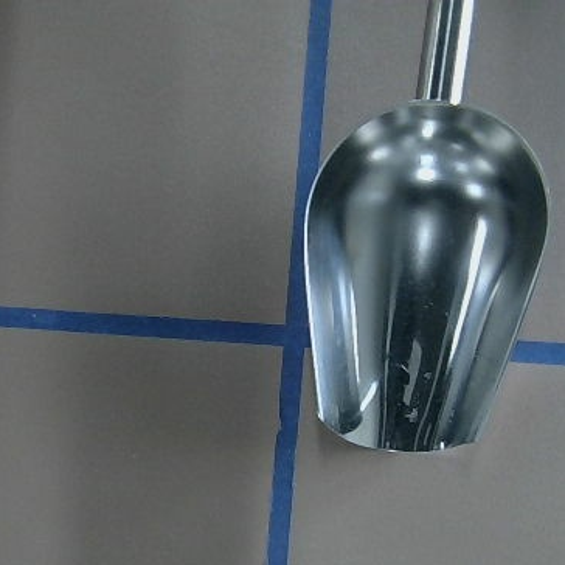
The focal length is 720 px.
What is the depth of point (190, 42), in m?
0.342
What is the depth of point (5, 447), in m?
0.350
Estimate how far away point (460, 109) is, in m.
0.279
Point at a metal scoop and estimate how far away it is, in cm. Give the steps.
Location: (430, 205)
Opposite edges: (306, 225), (545, 225)
Size in pixels = 545 - 306 = 239 px
Actual size ≈ 9.5 cm
Depth = focal length × actual size / size in pixels = 720 × 9.5 / 239 = 28.6 cm
